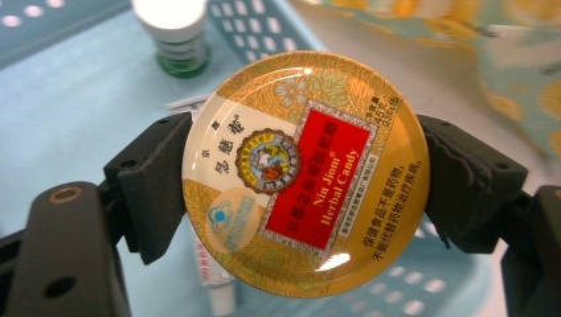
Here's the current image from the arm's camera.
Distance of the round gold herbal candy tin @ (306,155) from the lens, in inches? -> The round gold herbal candy tin @ (306,155) appears at a camera distance of 2.9 in.
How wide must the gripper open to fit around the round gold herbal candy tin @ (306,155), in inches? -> From the image, the width of the round gold herbal candy tin @ (306,155) is estimated at 2.5 in.
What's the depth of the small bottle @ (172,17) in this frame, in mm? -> The estimated depth of the small bottle @ (172,17) from the camera is 163 mm.
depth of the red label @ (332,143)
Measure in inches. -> The camera is separated from the red label @ (332,143) by 2.9 in.
